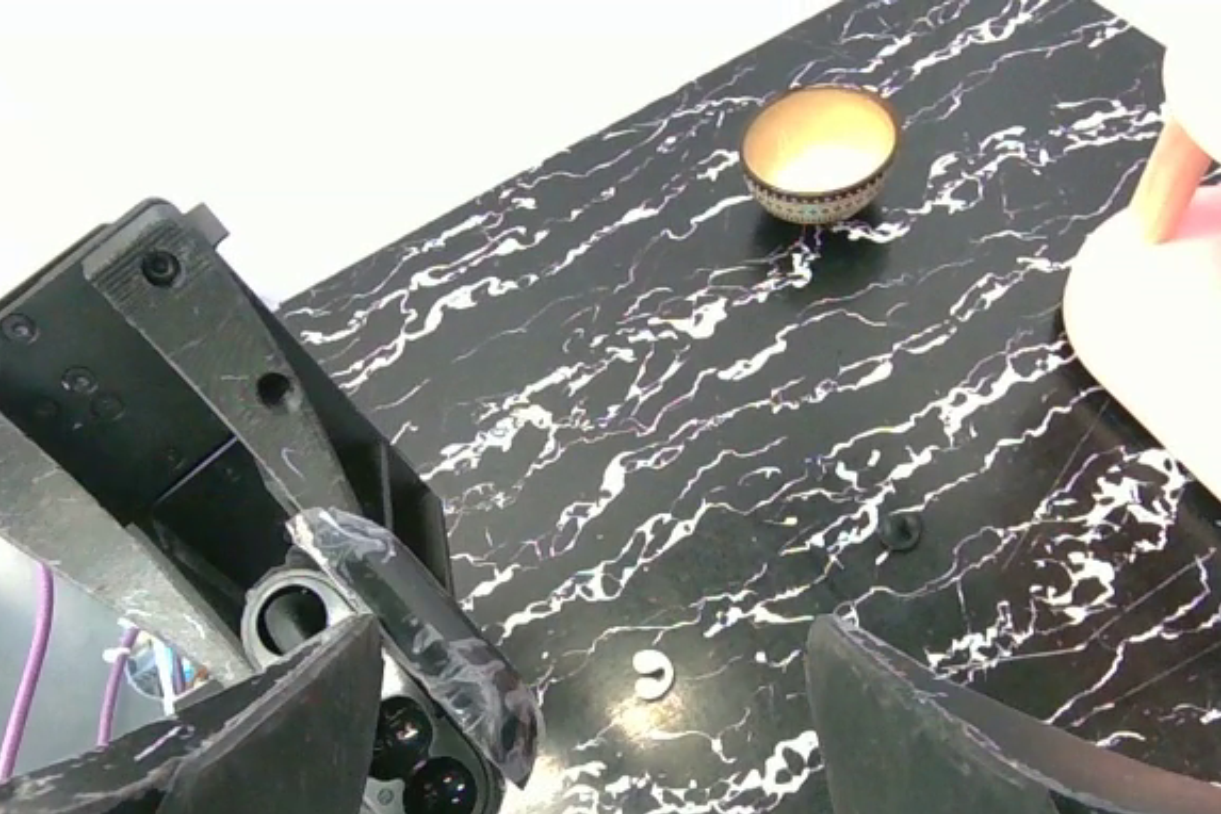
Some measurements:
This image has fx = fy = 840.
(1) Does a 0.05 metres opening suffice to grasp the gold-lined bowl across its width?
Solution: no
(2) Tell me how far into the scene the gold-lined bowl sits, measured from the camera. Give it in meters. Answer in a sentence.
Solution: The gold-lined bowl sits about 0.60 metres away.
